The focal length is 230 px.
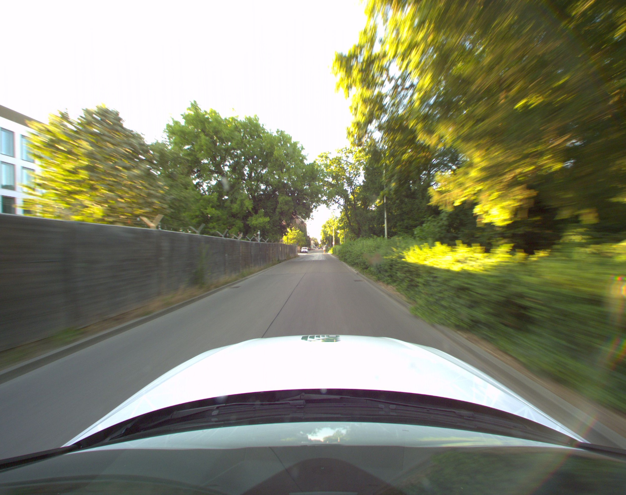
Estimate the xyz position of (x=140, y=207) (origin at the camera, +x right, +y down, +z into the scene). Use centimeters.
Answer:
(-627, -137, 830)

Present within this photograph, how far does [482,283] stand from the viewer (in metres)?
3.69

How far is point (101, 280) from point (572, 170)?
8798mm

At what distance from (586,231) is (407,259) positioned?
740 cm

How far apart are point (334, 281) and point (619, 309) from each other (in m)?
9.14

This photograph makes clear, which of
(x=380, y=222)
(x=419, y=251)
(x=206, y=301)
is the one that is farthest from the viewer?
(x=380, y=222)

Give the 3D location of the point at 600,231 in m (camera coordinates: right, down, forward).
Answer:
(9.92, -0.49, 8.20)

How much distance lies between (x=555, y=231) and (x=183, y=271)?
40.6ft

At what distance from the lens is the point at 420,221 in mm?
14679

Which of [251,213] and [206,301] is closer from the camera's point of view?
[206,301]

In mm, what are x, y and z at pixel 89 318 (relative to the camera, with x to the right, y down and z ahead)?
(-4606, 1438, 4733)

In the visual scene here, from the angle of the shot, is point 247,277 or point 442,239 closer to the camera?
point 442,239

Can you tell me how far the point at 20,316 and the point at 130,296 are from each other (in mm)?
2054

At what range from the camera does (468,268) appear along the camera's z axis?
4.21m

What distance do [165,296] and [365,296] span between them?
6031 millimetres

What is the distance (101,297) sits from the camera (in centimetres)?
506

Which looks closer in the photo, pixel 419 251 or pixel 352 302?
pixel 352 302

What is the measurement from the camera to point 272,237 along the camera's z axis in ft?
78.2

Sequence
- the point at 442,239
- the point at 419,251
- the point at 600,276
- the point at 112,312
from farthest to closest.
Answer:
the point at 442,239
the point at 419,251
the point at 112,312
the point at 600,276

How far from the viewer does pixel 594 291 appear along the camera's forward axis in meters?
2.13

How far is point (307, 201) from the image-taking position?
83.8ft

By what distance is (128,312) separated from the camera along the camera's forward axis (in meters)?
5.68

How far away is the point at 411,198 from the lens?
16.8 meters
